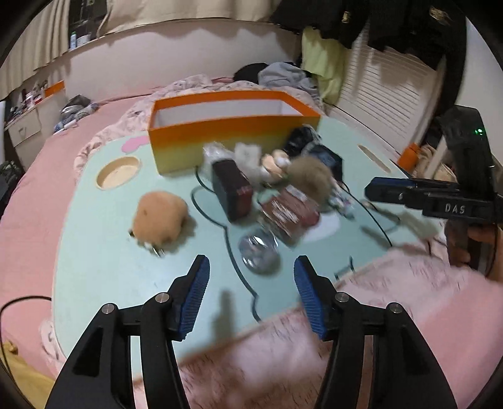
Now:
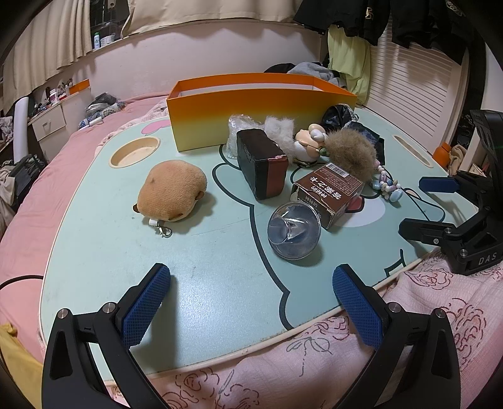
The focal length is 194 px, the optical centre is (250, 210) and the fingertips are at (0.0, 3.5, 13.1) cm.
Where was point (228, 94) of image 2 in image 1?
[204, 123]
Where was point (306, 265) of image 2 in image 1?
[271, 275]
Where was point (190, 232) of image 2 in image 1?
[178, 251]
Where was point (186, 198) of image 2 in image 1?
[175, 227]
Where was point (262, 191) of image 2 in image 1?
[233, 216]
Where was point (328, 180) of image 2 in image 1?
[288, 204]
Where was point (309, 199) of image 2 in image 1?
[271, 222]
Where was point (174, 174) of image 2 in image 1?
[162, 207]
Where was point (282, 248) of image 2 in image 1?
[250, 263]
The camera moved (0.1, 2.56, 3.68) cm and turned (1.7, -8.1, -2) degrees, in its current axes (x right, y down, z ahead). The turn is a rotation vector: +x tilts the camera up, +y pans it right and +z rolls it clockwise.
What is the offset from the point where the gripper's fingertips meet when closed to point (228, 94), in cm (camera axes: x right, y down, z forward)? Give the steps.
Match in image 1: (204, 123)
Lens distortion: too large to triangulate
Estimated depth ≈ 17.5 cm
Right of the camera ≈ -2.2 cm
Down from the camera ≈ -12.0 cm
Offset = (right, down, depth) - fingertips = (-2.2, -12.0, 17.5) - (0.0, 3.5, 13.1) = (-2.2, -15.5, 4.4) cm
Between the fingers? no
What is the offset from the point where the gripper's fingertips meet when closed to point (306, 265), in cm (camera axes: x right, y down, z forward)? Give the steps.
Match in image 1: (271, 275)
Lens distortion: small
Corrected for the turn = (271, 275) rotated by (-1.7, 8.1, 2) degrees = (297, 284)
Shift in y = 284 - 265 = 19 px
Pixels from centre = 284 - 210 = 74 px
Depth = (focal length * move down - pixels from centre * move ahead) / shift = (194 * 2.56 - 74 * 3.68) / 19 = (496.64 - 272.32) / 19 = 224.32 / 19 = 11.8 cm
Right of the camera ≈ 3.7 cm
Down from the camera ≈ 3.5 cm
Offset = (right, down, depth) - fingertips = (3.7, 3.5, 11.8) - (0.0, 3.5, 13.1) = (3.7, 0.0, -1.3) cm
Between the fingers? maybe
